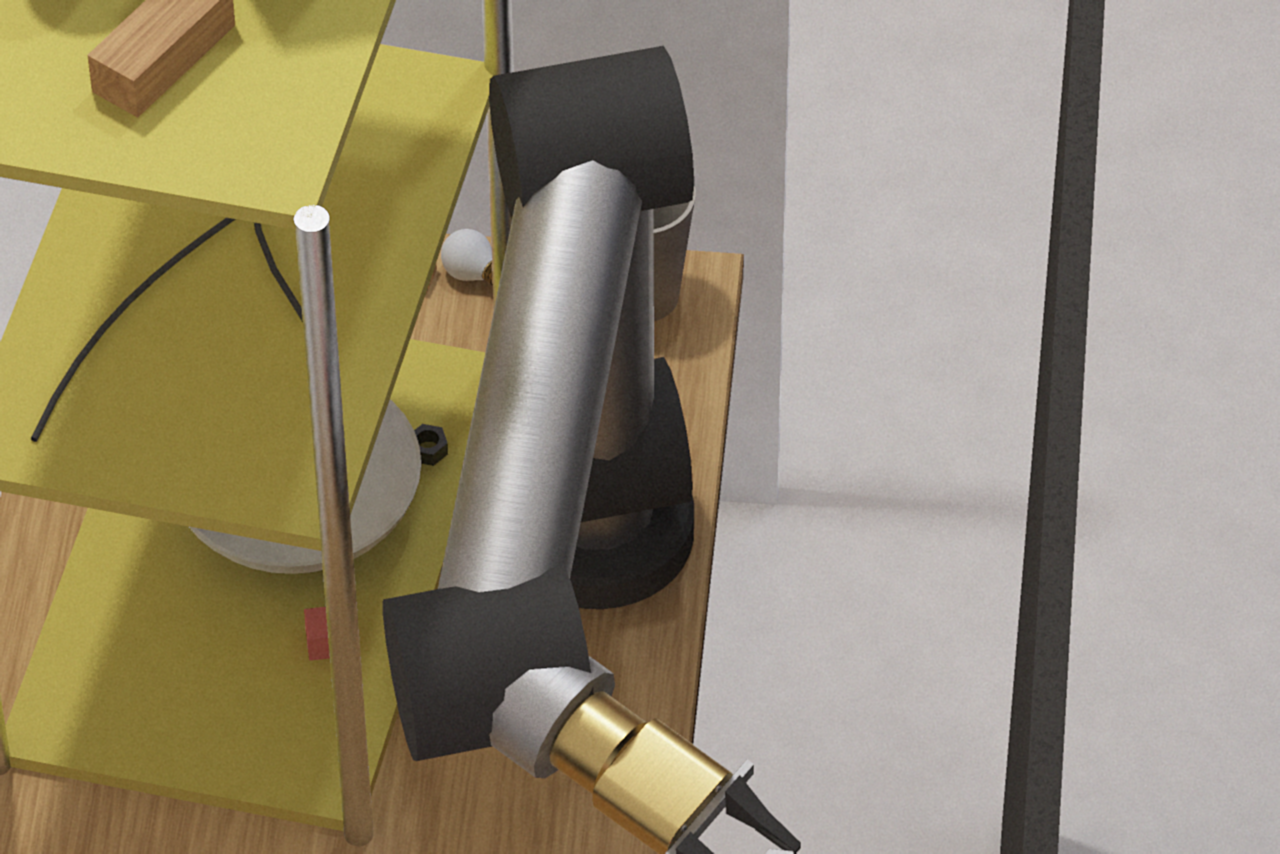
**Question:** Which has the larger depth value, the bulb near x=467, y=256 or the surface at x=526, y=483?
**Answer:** the bulb near x=467, y=256

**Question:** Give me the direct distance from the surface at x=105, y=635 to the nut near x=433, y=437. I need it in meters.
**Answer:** 0.28 m

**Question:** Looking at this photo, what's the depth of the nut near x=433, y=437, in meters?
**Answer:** 3.97 m

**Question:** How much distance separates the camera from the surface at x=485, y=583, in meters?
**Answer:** 3.45 m

